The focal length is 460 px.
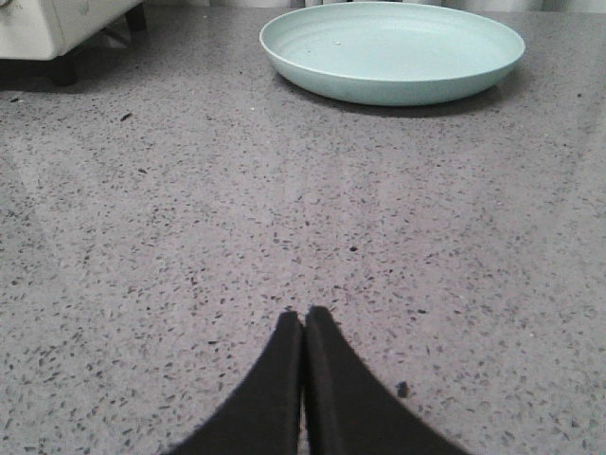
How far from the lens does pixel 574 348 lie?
0.543 feet

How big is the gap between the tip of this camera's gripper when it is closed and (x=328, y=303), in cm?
6.4

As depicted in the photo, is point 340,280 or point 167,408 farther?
point 340,280

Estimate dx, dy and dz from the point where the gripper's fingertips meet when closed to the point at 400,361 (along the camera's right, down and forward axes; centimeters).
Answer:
(3.2, 1.8, 4.3)

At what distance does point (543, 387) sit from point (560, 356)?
0.016 meters

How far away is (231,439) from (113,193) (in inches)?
7.93

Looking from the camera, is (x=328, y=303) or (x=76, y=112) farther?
(x=76, y=112)

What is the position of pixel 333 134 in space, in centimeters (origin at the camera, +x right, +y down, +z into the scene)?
(1.7, -5.3, 29.2)

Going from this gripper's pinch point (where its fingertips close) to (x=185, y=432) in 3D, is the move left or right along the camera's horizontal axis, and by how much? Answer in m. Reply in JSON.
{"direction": "left", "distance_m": 0.037}

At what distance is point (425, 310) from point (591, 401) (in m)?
0.059

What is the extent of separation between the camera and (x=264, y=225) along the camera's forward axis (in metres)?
0.220

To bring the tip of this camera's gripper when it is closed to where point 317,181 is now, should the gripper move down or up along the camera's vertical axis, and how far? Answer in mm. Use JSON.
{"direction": "up", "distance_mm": 51}

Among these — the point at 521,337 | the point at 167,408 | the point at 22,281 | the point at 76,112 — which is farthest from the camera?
the point at 76,112

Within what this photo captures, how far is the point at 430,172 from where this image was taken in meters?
0.257

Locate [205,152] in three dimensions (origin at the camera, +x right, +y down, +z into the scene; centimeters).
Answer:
(-6.0, -3.9, 27.5)

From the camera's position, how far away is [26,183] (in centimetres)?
24.7

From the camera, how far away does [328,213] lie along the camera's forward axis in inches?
8.94

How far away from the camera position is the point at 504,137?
287 millimetres

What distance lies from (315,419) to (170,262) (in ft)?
0.432

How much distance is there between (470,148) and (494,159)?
1.7 cm

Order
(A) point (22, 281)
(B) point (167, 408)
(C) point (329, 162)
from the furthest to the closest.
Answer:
(C) point (329, 162) → (A) point (22, 281) → (B) point (167, 408)

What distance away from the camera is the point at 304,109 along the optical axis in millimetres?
322

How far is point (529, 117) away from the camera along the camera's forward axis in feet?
1.018

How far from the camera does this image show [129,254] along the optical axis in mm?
203

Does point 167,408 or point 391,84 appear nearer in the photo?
point 167,408

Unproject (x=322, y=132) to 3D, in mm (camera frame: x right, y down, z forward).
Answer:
(10, -54, 295)

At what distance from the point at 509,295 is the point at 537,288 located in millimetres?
13
